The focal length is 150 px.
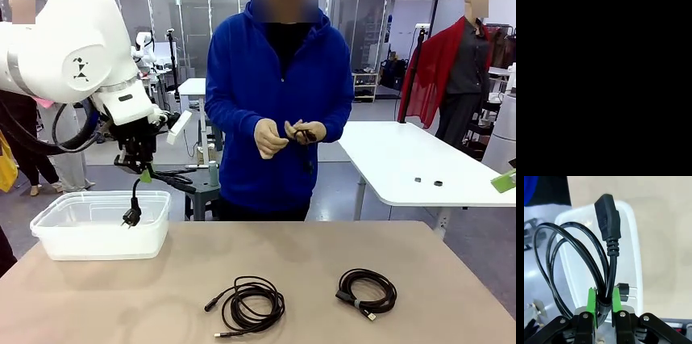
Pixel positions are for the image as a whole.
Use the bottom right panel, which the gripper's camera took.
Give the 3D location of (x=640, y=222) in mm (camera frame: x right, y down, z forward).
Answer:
(93, -106, 396)

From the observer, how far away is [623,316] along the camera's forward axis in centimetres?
10.2

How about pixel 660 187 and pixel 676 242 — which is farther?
pixel 676 242

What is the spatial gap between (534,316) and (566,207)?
2.16m

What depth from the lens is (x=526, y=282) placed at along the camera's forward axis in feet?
7.62

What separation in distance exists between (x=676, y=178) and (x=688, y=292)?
13.21 inches

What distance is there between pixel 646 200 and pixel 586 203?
0.19 metres

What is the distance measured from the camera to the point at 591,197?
42.5 cm

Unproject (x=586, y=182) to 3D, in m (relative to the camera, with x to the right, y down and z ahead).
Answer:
(-0.065, -0.244, 0.412)

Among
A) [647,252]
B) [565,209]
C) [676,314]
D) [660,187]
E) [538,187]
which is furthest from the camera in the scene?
[565,209]

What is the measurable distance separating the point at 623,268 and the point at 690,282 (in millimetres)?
217

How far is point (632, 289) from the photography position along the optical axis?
0.46m

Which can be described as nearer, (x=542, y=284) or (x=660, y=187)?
(x=660, y=187)

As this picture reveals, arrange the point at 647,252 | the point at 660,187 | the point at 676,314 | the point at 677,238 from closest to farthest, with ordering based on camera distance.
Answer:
the point at 660,187, the point at 677,238, the point at 647,252, the point at 676,314

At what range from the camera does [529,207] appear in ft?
5.61

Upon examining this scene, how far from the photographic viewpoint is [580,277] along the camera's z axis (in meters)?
0.44

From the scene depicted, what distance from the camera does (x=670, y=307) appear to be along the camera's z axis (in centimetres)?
44.7

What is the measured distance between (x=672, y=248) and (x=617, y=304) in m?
0.33

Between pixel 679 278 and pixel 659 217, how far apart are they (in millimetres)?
192

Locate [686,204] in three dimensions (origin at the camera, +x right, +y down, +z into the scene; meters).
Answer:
(0.208, -0.146, 0.329)

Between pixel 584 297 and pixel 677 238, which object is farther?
pixel 584 297

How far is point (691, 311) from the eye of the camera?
422mm

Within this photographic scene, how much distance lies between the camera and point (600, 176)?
1.276 ft
